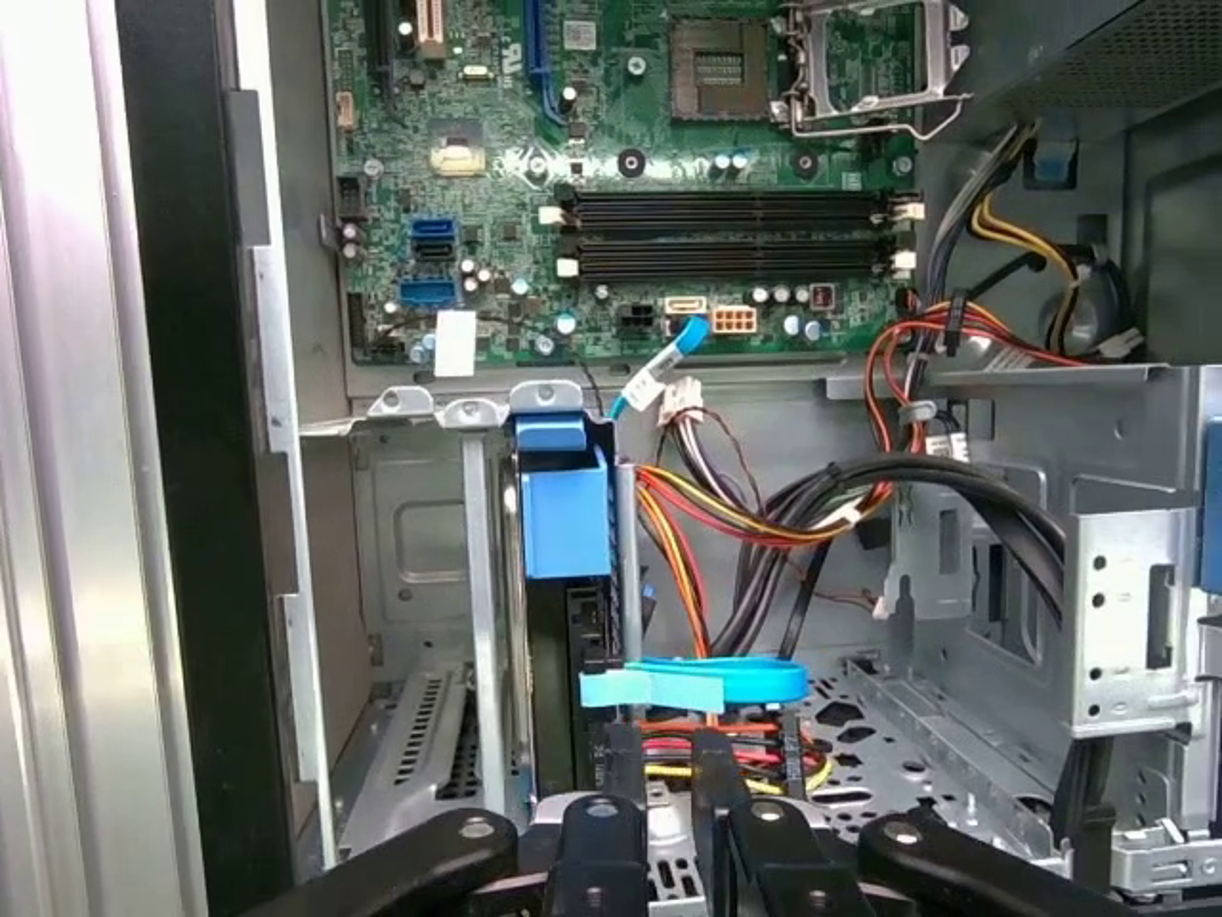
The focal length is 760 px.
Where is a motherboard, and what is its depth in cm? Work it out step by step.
Location: (579, 172)
Opposite edges: (337, 184), (911, 184)
Span in the image = 911 − 337 = 574 px
Physical span ≈ 24.1 cm
Depth = focal length × physical span ÷ span in the image = 760 × 24.1 ÷ 574 = 31.9 cm
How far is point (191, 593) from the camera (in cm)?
16.0
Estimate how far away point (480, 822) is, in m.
0.103
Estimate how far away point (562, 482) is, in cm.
18.2
